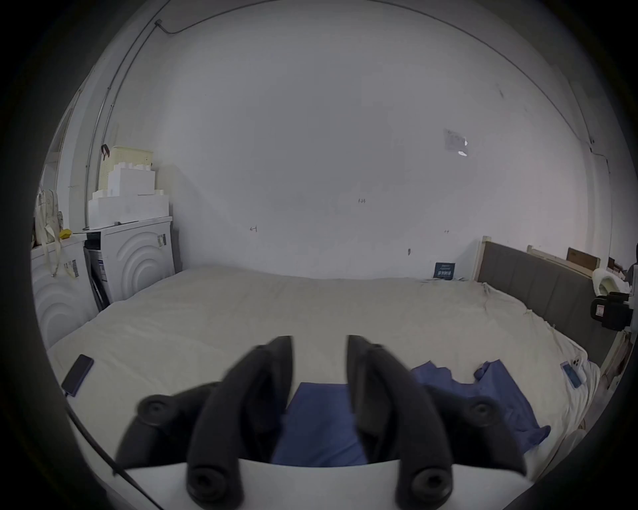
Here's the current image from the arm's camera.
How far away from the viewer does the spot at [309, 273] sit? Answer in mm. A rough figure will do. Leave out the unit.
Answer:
1162
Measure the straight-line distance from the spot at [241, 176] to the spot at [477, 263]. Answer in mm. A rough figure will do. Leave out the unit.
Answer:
1729
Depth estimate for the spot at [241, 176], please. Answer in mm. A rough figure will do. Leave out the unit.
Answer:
1039
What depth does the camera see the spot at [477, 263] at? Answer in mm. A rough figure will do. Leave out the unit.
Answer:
1066
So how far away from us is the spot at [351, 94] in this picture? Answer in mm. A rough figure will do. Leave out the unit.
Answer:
883
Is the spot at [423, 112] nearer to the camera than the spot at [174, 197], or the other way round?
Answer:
spot at [423, 112]
